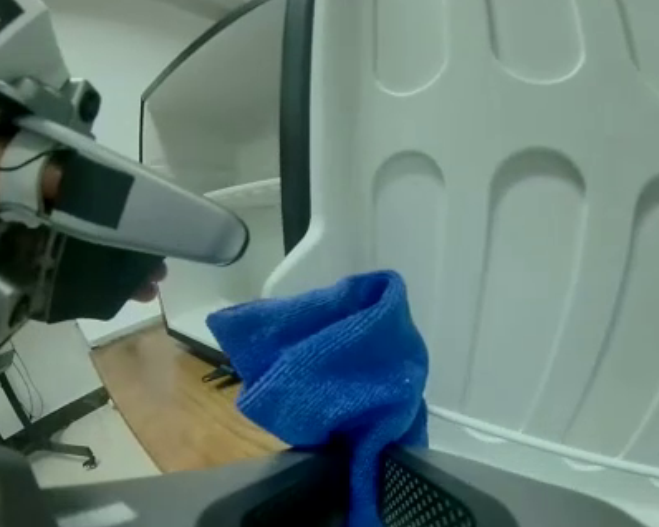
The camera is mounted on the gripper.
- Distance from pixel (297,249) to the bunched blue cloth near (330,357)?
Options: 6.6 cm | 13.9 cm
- 6.6 cm
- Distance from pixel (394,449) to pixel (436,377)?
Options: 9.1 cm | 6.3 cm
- 6.3 cm
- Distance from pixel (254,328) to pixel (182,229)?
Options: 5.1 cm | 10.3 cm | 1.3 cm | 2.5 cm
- 5.1 cm
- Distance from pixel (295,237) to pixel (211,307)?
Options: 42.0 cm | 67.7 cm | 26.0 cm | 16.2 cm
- 42.0 cm
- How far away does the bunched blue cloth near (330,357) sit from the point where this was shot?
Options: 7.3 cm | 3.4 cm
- 7.3 cm
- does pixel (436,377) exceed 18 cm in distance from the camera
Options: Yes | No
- No
